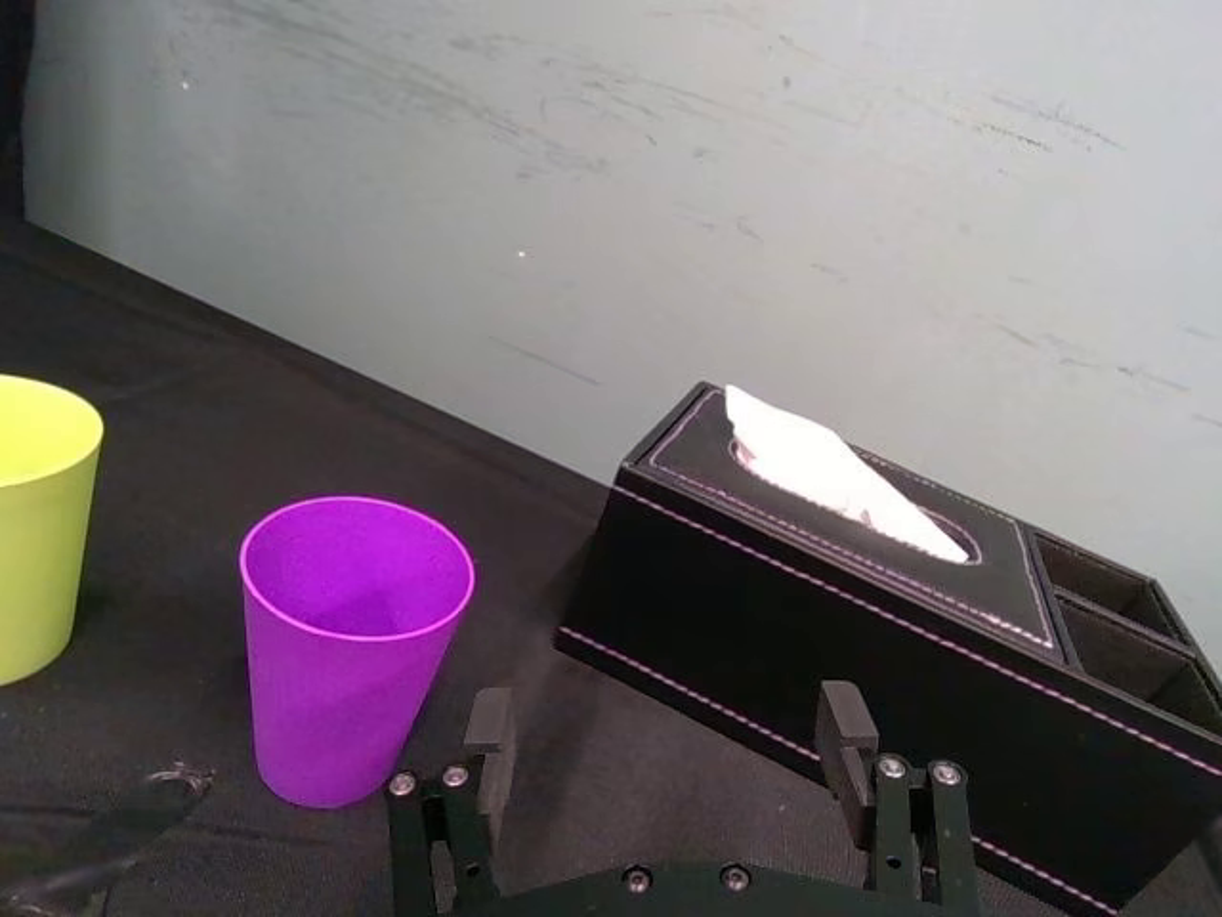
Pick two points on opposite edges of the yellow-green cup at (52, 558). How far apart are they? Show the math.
True span ~ 9.0 cm
Endpoints: (52, 384), (52, 661)
Apparent span = 661 - 384 = 277 px
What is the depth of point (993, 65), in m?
0.530
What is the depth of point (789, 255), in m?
0.618
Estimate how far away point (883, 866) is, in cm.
13.5
